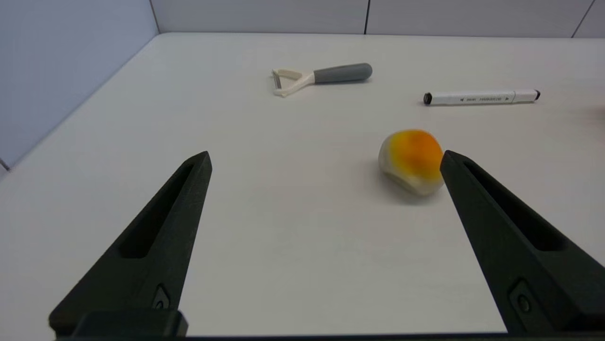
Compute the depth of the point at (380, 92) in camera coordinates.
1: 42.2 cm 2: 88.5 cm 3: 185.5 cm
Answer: 1: 42.2 cm
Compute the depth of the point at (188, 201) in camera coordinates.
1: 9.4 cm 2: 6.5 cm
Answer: 1: 9.4 cm
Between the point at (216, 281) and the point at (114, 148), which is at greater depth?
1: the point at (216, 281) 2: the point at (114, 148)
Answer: 2: the point at (114, 148)
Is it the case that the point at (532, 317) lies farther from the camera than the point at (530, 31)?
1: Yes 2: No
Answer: 2: No
